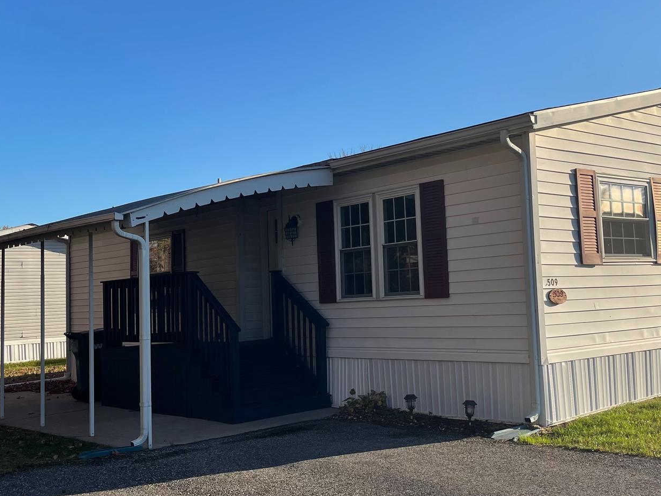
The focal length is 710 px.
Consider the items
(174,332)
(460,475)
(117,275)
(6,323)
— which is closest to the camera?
(460,475)

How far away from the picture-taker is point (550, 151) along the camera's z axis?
7975 mm

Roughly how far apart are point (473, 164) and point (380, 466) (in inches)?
144

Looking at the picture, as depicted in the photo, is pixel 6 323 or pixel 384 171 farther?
pixel 6 323

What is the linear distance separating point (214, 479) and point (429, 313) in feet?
11.3

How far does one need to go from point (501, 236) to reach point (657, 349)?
2.98m

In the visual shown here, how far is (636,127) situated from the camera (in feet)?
30.5

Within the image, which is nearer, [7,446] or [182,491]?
[182,491]

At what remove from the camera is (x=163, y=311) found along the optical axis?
10433mm

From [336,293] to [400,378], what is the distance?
1.54 metres

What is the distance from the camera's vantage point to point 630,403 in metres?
8.49

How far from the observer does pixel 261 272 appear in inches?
448

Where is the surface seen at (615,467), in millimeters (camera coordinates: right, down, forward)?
(2452, 1890, 5987)

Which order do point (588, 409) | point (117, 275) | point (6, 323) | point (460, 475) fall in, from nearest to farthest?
point (460, 475)
point (588, 409)
point (117, 275)
point (6, 323)

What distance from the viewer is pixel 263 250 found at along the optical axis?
11.4 m

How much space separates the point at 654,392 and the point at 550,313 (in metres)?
2.44

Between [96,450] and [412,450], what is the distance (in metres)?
3.34

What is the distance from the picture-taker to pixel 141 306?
8.18 metres

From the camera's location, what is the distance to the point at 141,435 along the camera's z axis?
8.14 m

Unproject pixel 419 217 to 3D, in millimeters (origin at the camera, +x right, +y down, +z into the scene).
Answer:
(1121, -384, 8855)

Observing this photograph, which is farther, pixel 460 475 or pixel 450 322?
pixel 450 322

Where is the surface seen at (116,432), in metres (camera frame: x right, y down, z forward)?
(-2.58, 2.23, 9.05)

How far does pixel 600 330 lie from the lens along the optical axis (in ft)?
27.3
